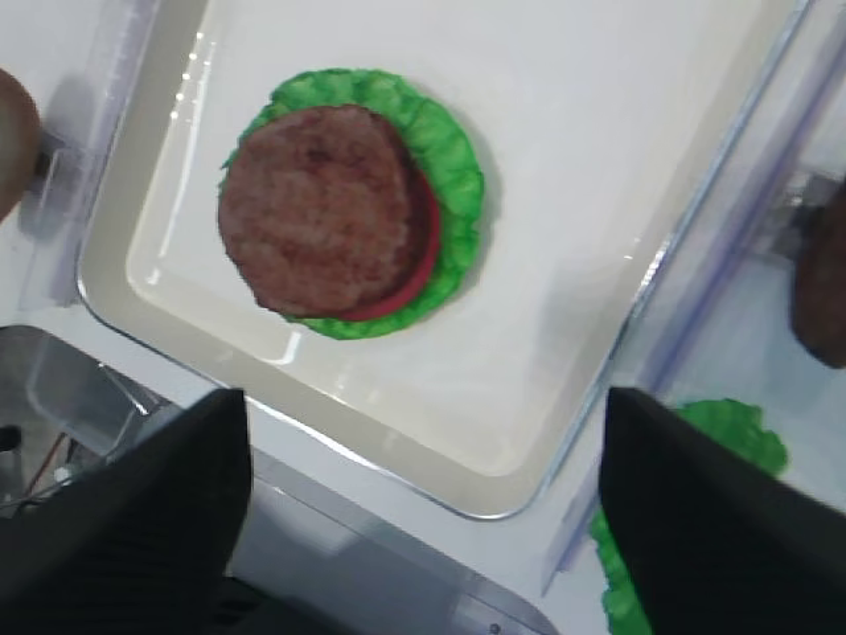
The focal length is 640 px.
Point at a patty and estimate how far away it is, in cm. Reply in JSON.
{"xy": [324, 218], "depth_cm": 26.9}
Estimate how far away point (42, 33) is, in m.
0.344
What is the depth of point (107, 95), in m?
0.320
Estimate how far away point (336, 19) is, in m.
0.298
